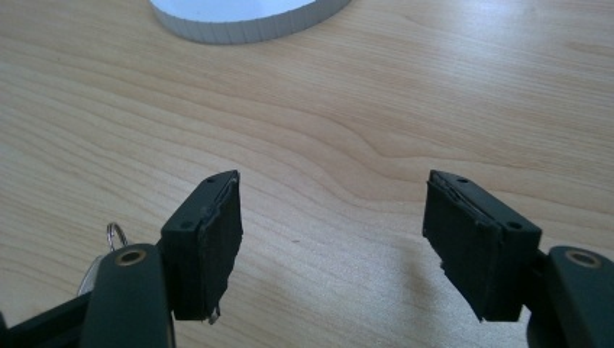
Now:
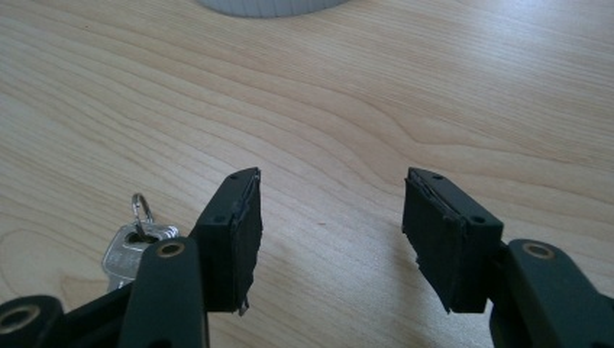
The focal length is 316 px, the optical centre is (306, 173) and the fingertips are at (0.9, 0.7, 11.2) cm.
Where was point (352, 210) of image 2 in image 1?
[324, 226]
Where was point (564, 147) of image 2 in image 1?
[517, 153]
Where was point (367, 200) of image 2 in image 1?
[338, 215]
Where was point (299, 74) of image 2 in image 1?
[269, 97]
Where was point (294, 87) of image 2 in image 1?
[265, 110]
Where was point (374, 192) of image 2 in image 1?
[344, 206]
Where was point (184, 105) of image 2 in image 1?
[158, 132]
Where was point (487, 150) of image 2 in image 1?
[448, 160]
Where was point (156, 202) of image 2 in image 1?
[133, 230]
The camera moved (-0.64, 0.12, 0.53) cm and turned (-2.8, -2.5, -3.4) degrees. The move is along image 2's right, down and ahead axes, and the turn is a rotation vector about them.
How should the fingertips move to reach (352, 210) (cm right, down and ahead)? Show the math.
In image 1: (324, 226)
Lens distortion: small
Corrected for the turn = (324, 226) rotated by (2.8, 2.5, 3.4) degrees = (335, 212)
Parallax in x = 335 - 352 = -17 px
Pixels from centre = 335 - 306 = 29 px
Depth = (focal length * move right - pixels from centre * move ahead) / parallax = (316 * (-0.64) - 29 * 0.53) / (-17) = (-202.24 - 15.37) / (-17) = -217.61 / (-17) = 12.8 cm
Right of the camera = (x - centre x) * depth / focal length = (352 - 306) * 12.8 / 316 = 1.9 cm
Down from the camera = (y - centre y) * depth / focal length = (210 - 173) * 12.8 / 316 = 1.5 cm
From the fingertips = (right, down, depth) - fingertips = (1.9, 1.5, 12.8) - (0.9, 0.7, 11.2) = (1.0, 0.8, 1.6) cm
Is that point where the fingertips would close? maybe
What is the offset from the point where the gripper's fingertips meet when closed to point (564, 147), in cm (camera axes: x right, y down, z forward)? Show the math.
In image 1: (517, 153)
Lens distortion: small
Corrected for the turn = (517, 153) rotated by (2.8, 2.5, 3.4) degrees = (540, 150)
Parallax in x = 540 - 564 = -24 px
Pixels from centre = 540 - 306 = 234 px
Depth = (focal length * move right - pixels from centre * move ahead) / parallax = (316 * (-0.64) - 234 * 0.53) / (-24) = (-202.24 - 124.02) / (-24) = -326.26 / (-24) = 13.6 cm
Right of the camera = (x - centre x) * depth / focal length = (564 - 306) * 13.6 / 316 = 11.1 cm
Down from the camera = (y - centre y) * depth / focal length = (147 - 173) * 13.6 / 316 = -1.1 cm
From the fingertips = (right, down, depth) - fingertips = (11.1, -1.1, 13.6) - (0.9, 0.7, 11.2) = (10.2, -1.8, 2.4) cm
Is that point where the fingertips would close? no
